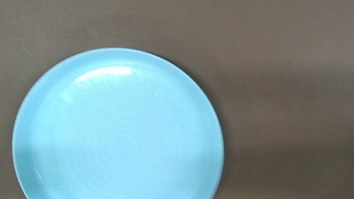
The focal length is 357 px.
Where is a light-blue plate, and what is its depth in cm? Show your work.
Position in the image: (119, 139)
Edges: (14, 164), (214, 114)
Span in the image = √((214 − 14)² + (164 − 114)²) = 206 px
Physical span ≈ 18.4 cm
Distance from the camera = focal length × physical span ÷ span in the image = 357 × 18.4 ÷ 206 = 31.9 cm
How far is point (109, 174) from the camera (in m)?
0.33
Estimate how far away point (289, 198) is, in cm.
35.6
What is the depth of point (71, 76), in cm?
31.1
